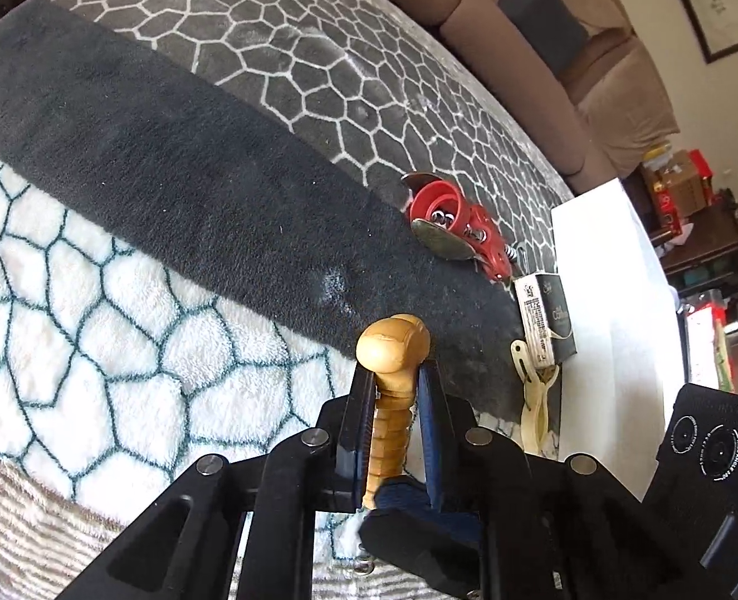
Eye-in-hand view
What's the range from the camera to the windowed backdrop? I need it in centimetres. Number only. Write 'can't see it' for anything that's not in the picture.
can't see it
Less than 50 centimetres from the camera: is that where the dark small box is? Write 'can't see it' for anything that's not in the picture.
Yep
What's the depth of the spot at 471,42 in this frame? I need it in centimetres. Number only.
64.3
Any idea how far the ribbed shaft seen at 392,354 is from the spot at 430,201? I need it in centimetres. Number only. Write 'can't see it' for anything that's not in the picture.
12.8
How far does the spot at 497,393 lie from the point of view of this shot? I need it in centimetres. Number only.
21.1
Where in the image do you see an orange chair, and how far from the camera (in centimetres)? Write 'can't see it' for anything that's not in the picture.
can't see it
